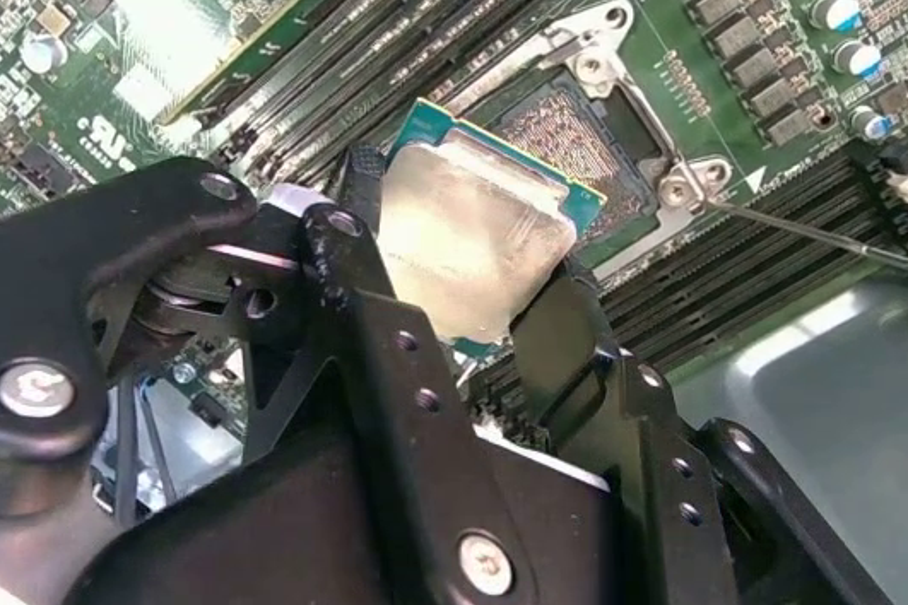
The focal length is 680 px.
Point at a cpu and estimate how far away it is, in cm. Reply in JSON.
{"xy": [476, 221], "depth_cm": 13.9}
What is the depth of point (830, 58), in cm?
18.3
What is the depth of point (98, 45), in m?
0.187
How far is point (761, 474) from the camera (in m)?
0.105
